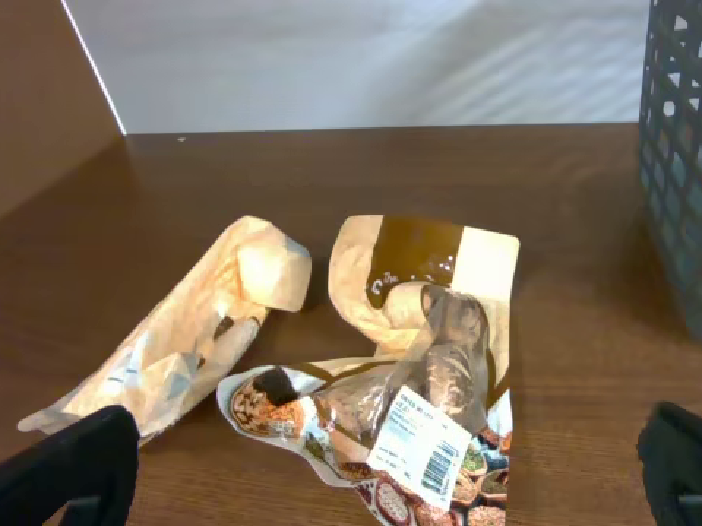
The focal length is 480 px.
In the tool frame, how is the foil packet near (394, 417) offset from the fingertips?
0.5 centimeters left; 8.8 centimeters down; 9.5 centimeters forward.
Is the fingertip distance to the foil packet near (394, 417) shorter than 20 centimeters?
Yep.
